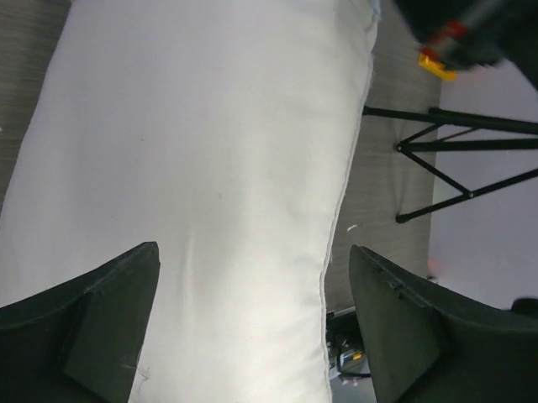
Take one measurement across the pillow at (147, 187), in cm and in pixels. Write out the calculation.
True span ≈ 22.6 cm
Edges: (13, 170), (338, 212)
Span in pixels = √((338 - 13)² + (212 - 170)²) = 328 px
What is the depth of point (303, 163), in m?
0.22
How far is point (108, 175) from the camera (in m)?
0.21
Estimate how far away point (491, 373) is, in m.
0.06
